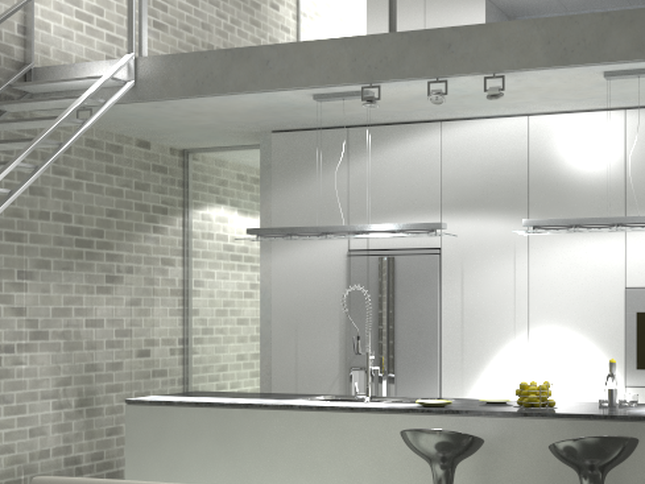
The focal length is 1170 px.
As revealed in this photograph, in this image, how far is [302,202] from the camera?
9275 millimetres

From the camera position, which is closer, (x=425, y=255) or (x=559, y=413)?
(x=559, y=413)

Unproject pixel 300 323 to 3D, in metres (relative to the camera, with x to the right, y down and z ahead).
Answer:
(-0.18, 0.65, 9.23)

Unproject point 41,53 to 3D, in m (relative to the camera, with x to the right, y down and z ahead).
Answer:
(-2.05, -1.37, 8.74)

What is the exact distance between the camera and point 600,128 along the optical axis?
8331 millimetres

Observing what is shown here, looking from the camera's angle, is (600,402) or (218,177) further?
(218,177)

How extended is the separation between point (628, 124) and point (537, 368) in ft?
6.09

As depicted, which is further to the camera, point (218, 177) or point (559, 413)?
point (218, 177)

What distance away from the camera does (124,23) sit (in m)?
9.73

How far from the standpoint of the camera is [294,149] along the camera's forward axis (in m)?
9.33

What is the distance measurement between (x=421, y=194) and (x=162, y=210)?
2.49 metres

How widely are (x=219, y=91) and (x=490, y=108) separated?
1940 mm

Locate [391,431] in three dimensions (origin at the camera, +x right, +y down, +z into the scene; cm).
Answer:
(40, 112, 684)

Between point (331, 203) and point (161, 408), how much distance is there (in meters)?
2.42

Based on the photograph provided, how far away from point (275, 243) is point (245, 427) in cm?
241

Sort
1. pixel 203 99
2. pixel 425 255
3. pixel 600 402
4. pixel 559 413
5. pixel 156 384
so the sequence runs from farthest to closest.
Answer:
pixel 156 384 > pixel 425 255 > pixel 203 99 > pixel 600 402 > pixel 559 413

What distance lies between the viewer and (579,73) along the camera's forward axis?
715 cm

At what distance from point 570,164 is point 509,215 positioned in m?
0.57

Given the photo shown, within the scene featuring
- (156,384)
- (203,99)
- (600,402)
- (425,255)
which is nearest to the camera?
(600,402)

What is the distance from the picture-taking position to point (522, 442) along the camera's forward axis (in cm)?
651

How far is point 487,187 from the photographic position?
8.66 m

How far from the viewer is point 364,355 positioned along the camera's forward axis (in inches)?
352

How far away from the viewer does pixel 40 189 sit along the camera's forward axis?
8.67m
